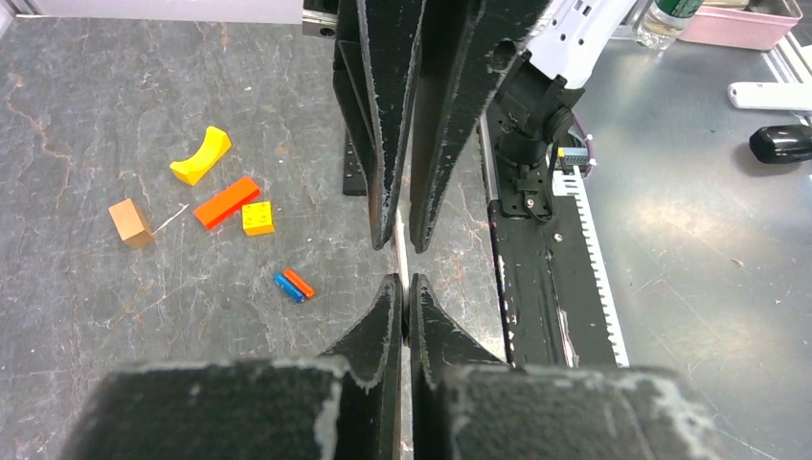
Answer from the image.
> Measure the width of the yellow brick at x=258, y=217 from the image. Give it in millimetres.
Approximately 34 mm
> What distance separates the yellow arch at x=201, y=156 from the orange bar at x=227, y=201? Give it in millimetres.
Approximately 78 mm
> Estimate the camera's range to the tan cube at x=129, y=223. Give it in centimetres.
Approximately 45.6 cm
